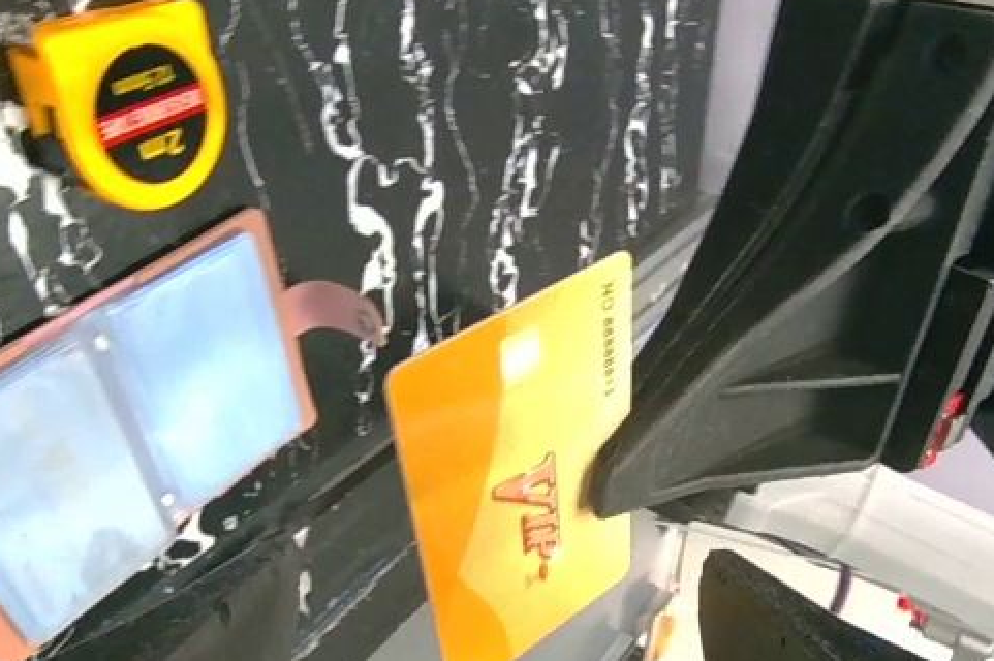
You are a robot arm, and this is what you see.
A rope from the camera is just long enough to reach the yellow tape measure at column 118, row 79. Would it reach the card at column 513, row 397 too?
A: no
B: yes
B
If the card at column 513, row 397 were perfectly sharp in this shot, would any blur on the yellow tape measure at column 118, row 79 come from it being in front of the focus or behind the focus?
A: behind the focus
B: in front of the focus
A
If the photo is revealed on screen with a downward wipe, which of the card at column 513, row 397 or the yellow tape measure at column 118, row 79 shows up first?
A: the yellow tape measure
B: the card
A
If the camera were pointing due south, would the yellow tape measure at column 118, row 79 be east or west of the card at column 513, row 397?
A: west
B: east
B
To correct an aim that landed on the card at column 513, row 397 when the yellow tape measure at column 118, row 79 was the target, which way in the image should it move, right or left?
A: left
B: right
A
